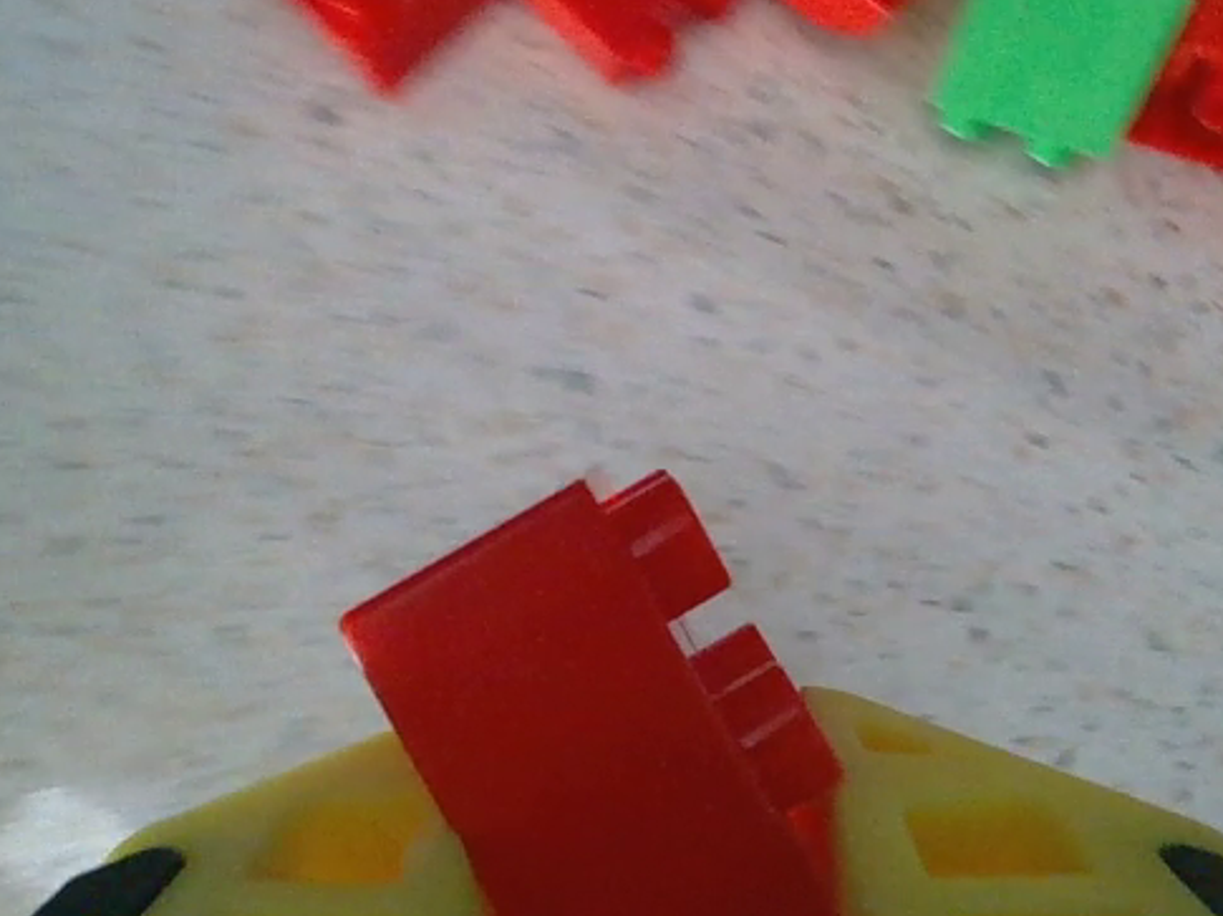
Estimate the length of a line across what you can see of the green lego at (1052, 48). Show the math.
True size ≈ 3.3 cm
Opposite edges: (959, 15), (1151, 84)
Size in pixels = √((1151 − 959)² + (84 − 15)²) = 204 px
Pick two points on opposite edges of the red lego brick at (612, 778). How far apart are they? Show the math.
True size ≈ 2.6 cm
Opposite edges: (470, 858), (788, 681)
Size in pixels = √((788 − 470)² + (858 − 681)²) = 364 px
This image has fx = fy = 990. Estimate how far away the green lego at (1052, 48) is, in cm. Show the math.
Distance = focal length × true size / size in pixels = 990 × 3.3 / 204 = 16.0 cm
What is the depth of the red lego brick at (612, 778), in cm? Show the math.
Distance = focal length × true size / size in pixels = 990 × 2.6 / 364 = 7.1 cm
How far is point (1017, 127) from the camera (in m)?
0.169
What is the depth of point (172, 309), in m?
0.183
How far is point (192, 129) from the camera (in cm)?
18.9
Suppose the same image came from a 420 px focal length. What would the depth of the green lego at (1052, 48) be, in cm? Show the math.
Distance = focal length × true size / size in pixels = 420 × 3.3 / 204 = 6.8 cm
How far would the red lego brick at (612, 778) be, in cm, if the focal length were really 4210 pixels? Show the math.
Distance = focal length × true size / size in pixels = 4210 × 2.6 / 364 = 30.1 cm
